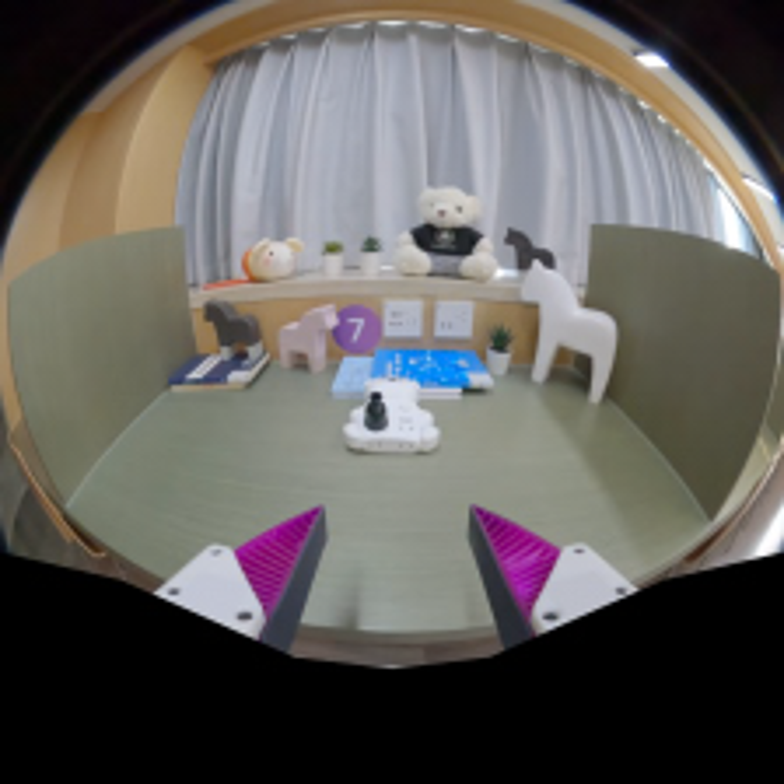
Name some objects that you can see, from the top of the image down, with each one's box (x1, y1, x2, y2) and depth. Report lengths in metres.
1. white plush toy: [396, 186, 497, 280], 0.668 m
2. black horse figurine: [504, 228, 556, 270], 0.664 m
3. small potted plant: [360, 234, 382, 276], 0.699 m
4. white plush toy: [242, 238, 304, 284], 0.668 m
5. small potted plant: [322, 242, 343, 276], 0.740 m
6. white horse figurine: [522, 262, 616, 402], 0.544 m
7. white wall socket: [434, 301, 472, 340], 0.670 m
8. white wall socket: [385, 301, 424, 340], 0.676 m
9. black horse figurine: [203, 301, 262, 364], 0.623 m
10. purple round sign: [332, 304, 382, 354], 0.697 m
11. pink horse figurine: [280, 304, 340, 374], 0.631 m
12. small potted plant: [486, 326, 514, 374], 0.657 m
13. blue book: [371, 350, 494, 399], 0.604 m
14. blue book: [168, 354, 270, 392], 0.610 m
15. blue book: [332, 357, 374, 399], 0.618 m
16. white game controller: [343, 378, 441, 452], 0.440 m
17. black chess piece: [364, 392, 388, 430], 0.413 m

